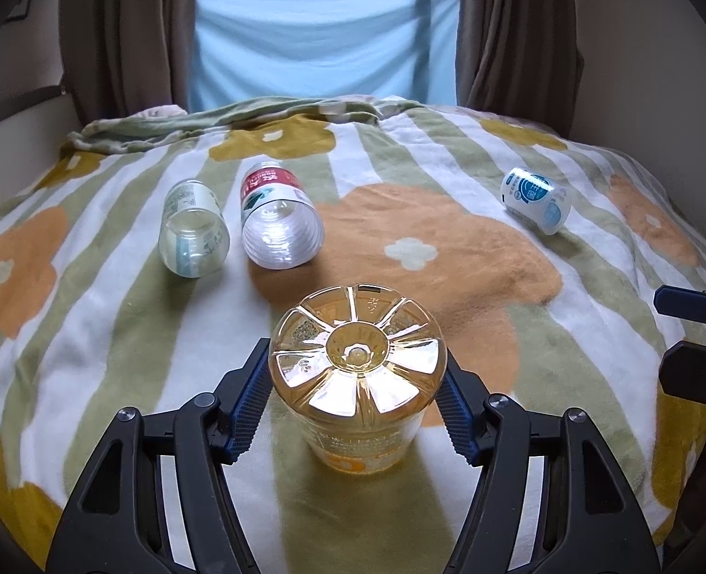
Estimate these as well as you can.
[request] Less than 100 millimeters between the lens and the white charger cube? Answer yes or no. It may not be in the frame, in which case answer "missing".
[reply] missing
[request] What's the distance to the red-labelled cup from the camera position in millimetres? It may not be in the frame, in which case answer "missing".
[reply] 212 millimeters
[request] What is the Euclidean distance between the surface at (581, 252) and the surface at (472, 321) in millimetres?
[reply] 212 millimeters
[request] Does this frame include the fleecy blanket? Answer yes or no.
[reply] yes
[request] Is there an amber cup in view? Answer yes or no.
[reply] yes
